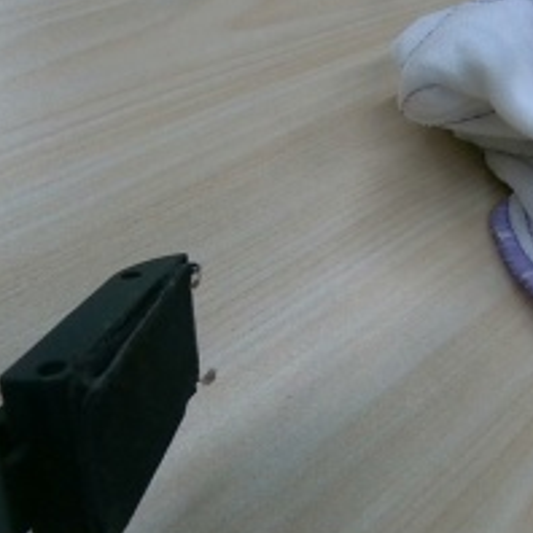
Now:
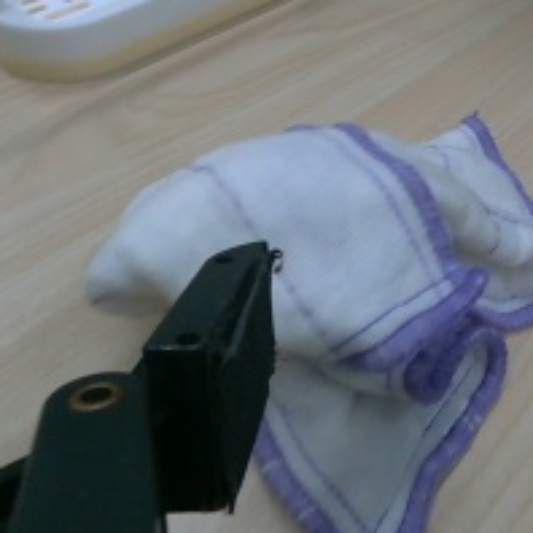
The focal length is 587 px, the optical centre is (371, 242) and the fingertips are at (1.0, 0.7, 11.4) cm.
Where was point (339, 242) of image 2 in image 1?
out of view
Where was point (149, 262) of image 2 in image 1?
[485, 57]
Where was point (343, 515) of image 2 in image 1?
out of view
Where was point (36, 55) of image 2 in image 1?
out of view
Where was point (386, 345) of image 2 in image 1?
out of view
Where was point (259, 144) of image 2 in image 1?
out of view
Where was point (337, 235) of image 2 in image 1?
out of view
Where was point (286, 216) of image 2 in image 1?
out of view
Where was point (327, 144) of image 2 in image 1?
out of view
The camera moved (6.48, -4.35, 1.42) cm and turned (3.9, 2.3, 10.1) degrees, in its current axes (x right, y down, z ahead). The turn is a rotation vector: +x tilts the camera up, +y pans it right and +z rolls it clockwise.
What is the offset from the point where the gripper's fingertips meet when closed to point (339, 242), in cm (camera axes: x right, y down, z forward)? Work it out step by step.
Match in image 1: out of view, so can't triangulate
Estimated depth ≈ 14.1 cm
Right of the camera = (x − centre x) × depth ÷ focal length = (339 − 371) × 14.1 ÷ 587 = -0.8 cm
Down from the camera = (y − centre y) × depth ÷ focal length = (242 − 242) × 14.1 ÷ 587 = 0.0 cm
Offset = (right, down, depth) − fingertips = (-0.8, 0.0, 14.1) − (1.0, 0.7, 11.4) = (-1.8, -0.7, 2.7) cm
Between the fingers? no
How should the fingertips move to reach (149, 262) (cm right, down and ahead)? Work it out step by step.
Match in image 1: (485, 57)
Lens distortion: small
Corrected for the turn = (485, 57) rotated by (-3.9, -2.3, -10.1) degrees = (429, 86)
Shift in x = 429 − 149 = 280 px
Pixels from centre = 429 − 371 = 58 px
Depth = (focal length × move right − pixels from centre × move ahead) ÷ shift = (587 × 6.48 − 58 × 1.42) ÷ 280 = (3803.76 − 82.36) ÷ 280 = 3721.4 ÷ 280 = 13.3 cm
Right of the camera = (x − centre x) × depth ÷ focal length = (149 − 371) × 13.3 ÷ 587 = -5.0 cm
Down from the camera = (y − centre y) × depth ÷ focal length = (262 − 242) × 13.3 ÷ 587 = 0.5 cm
Offset = (right, down, depth) − fingertips = (-5.0, 0.5, 13.3) − (1.0, 0.7, 11.4) = (-6.0, -0.2, 1.9) cm
Between the fingers? no
